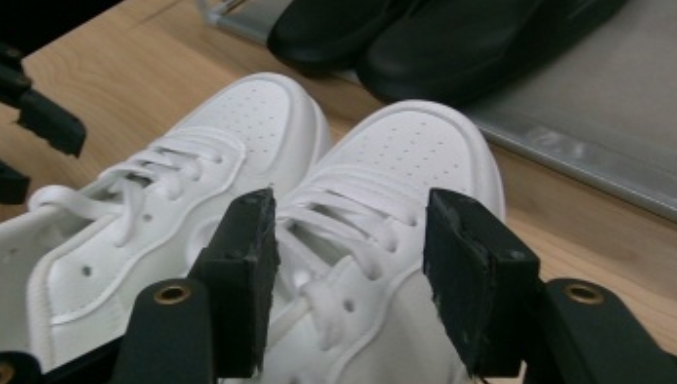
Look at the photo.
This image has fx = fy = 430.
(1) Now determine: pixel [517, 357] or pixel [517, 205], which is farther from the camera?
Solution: Pixel [517, 205].
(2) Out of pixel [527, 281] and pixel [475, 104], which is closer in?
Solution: Pixel [527, 281].
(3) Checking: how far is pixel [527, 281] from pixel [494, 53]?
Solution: 22.5cm.
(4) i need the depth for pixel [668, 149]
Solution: 24.1cm.
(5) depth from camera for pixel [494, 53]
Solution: 26.6cm.
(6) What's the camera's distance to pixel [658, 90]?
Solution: 26.9cm.
